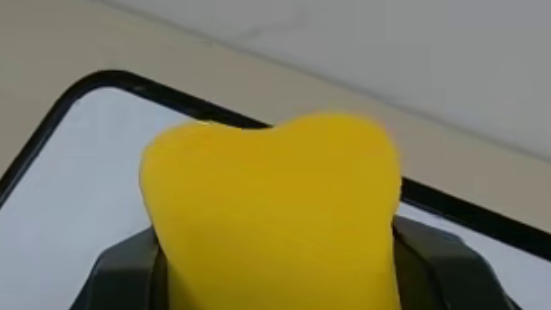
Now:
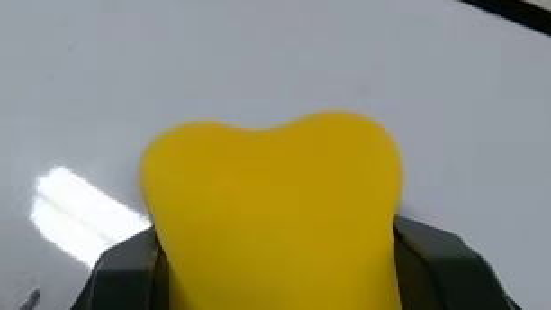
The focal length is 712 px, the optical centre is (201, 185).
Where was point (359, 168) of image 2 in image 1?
moved
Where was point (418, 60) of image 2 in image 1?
hidden
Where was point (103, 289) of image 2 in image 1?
on the gripper
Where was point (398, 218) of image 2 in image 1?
on the gripper
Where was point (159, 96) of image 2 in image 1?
out of view
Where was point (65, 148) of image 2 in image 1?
out of view
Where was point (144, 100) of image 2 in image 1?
out of view
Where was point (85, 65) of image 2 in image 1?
hidden
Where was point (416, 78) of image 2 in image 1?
out of view
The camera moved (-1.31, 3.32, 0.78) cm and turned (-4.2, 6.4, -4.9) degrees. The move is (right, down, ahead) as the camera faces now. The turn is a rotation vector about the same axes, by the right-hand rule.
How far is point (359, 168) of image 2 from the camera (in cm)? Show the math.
Match in image 1: it moved, so can't triangulate
Estimated depth ≈ 9.6 cm
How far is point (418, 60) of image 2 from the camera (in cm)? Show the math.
Match in image 1: hidden, so can't triangulate
Estimated depth ≈ 12.1 cm
